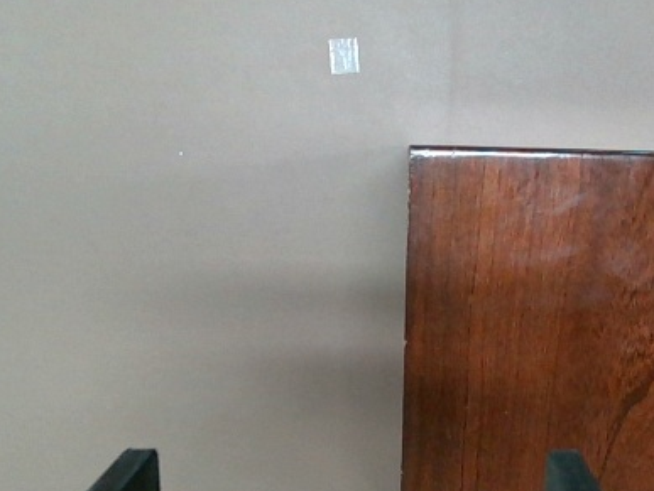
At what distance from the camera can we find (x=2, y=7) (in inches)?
23.18

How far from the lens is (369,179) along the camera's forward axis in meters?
0.574

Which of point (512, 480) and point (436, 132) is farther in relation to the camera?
point (436, 132)

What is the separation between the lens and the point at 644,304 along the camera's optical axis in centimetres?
35.8

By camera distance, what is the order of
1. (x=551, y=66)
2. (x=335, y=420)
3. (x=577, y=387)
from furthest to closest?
(x=335, y=420) → (x=551, y=66) → (x=577, y=387)

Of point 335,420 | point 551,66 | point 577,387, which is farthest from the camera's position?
point 335,420

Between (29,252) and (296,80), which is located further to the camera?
(29,252)

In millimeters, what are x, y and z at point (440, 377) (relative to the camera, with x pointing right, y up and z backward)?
(66, -76, -377)

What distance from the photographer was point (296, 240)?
0.589 m

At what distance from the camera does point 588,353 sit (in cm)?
36.5

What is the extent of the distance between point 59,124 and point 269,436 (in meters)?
0.337

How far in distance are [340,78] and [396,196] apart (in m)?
0.113

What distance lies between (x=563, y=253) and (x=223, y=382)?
14.27 inches

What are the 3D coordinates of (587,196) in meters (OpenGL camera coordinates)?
(0.146, 0.027, -0.353)

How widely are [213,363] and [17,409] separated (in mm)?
191

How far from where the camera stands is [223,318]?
60.7 centimetres

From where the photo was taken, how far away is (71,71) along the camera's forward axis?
0.590 meters

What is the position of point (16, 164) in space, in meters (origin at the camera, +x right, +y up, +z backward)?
(-0.274, 0.072, -0.608)

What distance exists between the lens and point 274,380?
1.999 feet

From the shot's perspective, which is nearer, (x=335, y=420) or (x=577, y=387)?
(x=577, y=387)

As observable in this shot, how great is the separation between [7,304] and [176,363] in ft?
0.534

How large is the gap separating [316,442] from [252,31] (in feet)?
1.227

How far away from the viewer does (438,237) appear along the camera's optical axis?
36.5 cm
